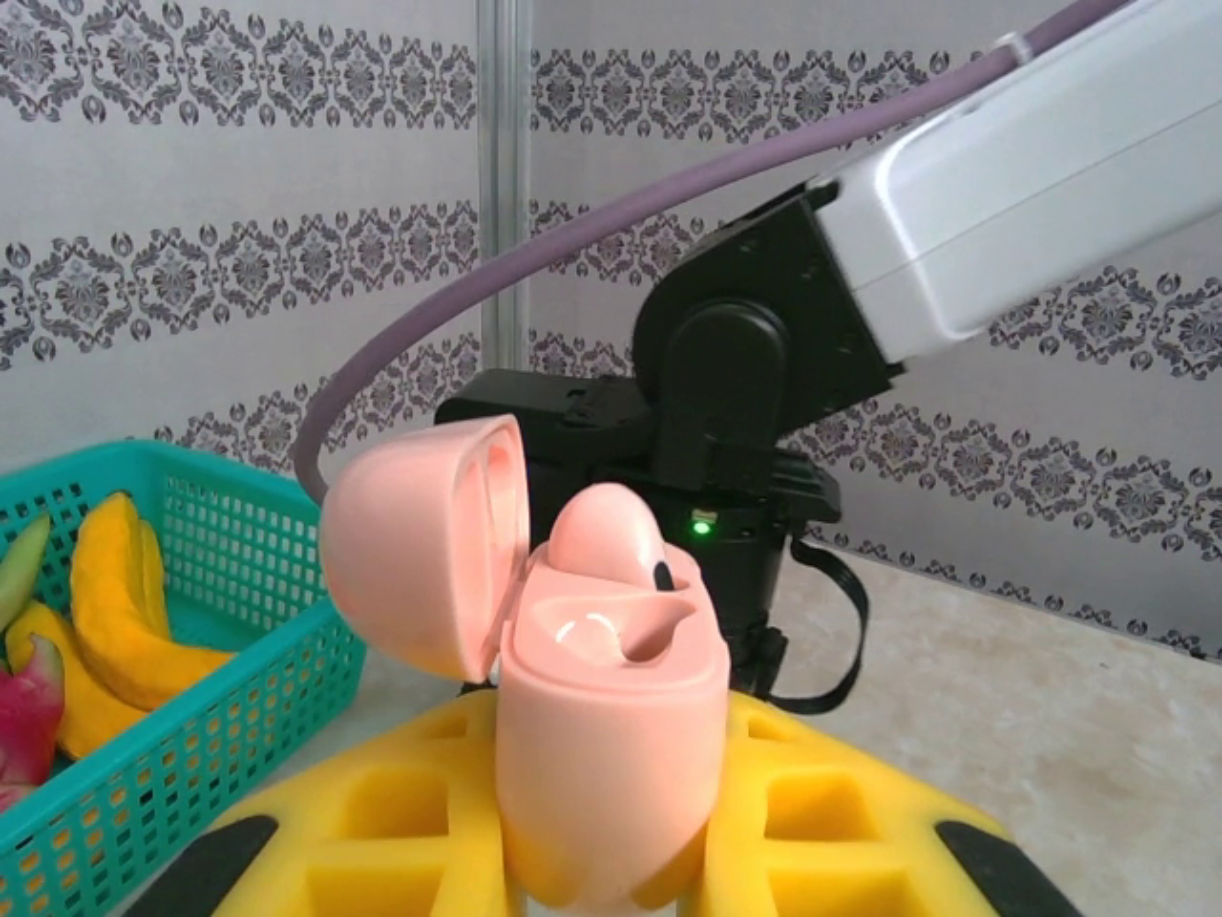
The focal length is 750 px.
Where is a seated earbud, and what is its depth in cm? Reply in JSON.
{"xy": [604, 535], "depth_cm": 8.3}
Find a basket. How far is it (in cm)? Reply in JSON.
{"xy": [121, 810], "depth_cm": 29.1}
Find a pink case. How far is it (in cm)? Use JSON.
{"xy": [613, 702], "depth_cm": 5.7}
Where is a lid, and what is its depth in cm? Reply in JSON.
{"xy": [426, 514], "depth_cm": 6.1}
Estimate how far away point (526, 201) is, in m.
0.75
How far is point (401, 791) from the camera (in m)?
0.07
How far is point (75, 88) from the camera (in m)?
0.43
